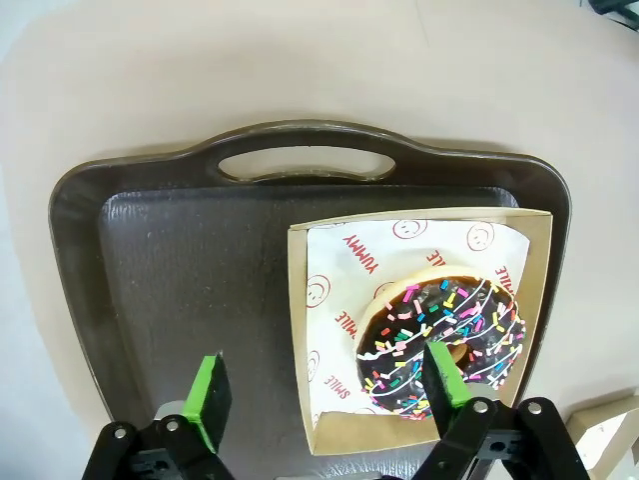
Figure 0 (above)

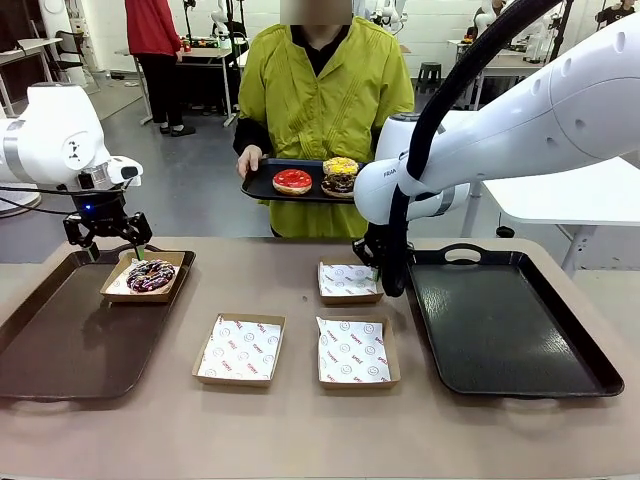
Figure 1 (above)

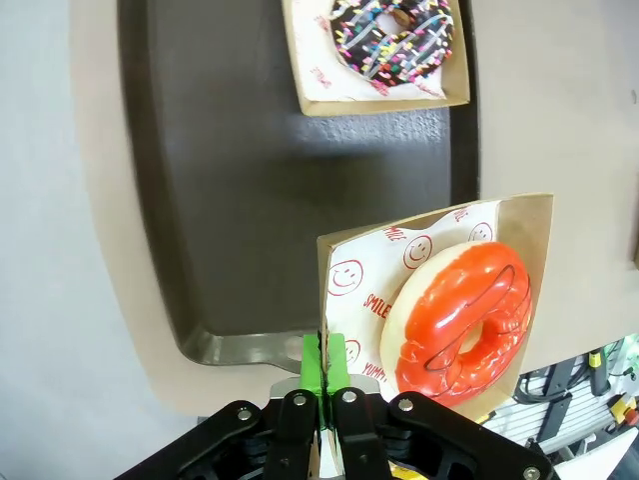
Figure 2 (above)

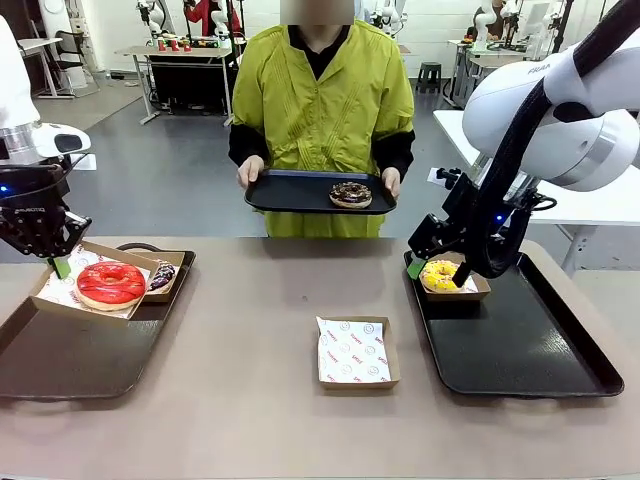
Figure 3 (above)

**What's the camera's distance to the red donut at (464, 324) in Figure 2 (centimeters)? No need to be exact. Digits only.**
15

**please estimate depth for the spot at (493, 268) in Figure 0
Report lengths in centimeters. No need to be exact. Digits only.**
17

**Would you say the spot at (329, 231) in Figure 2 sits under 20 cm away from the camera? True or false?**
false

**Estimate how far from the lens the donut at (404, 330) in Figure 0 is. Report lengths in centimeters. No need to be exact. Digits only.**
16

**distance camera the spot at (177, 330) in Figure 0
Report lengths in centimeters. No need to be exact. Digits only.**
21

